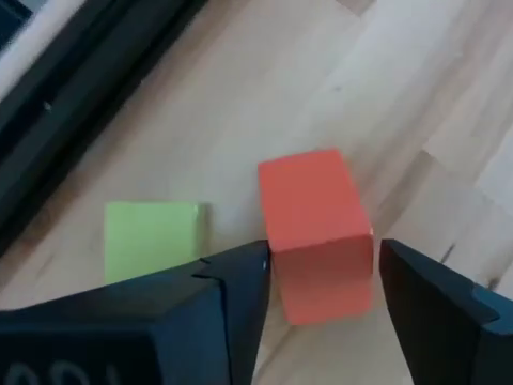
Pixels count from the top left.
**Question:** Splitting the image down the middle and listing items per half, on which half's list, left or right, does the light green block at pixel 153,241 not appear? Answer in JSON.
**Answer:** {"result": "right"}

**Question:** A robot computes the horizontal offset from the red block at pixel 275,257 to the light green block at pixel 153,241 in image pixels, with x increasing rightward. Is that offset positive or negative? Answer in JSON.
**Answer:** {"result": "negative"}

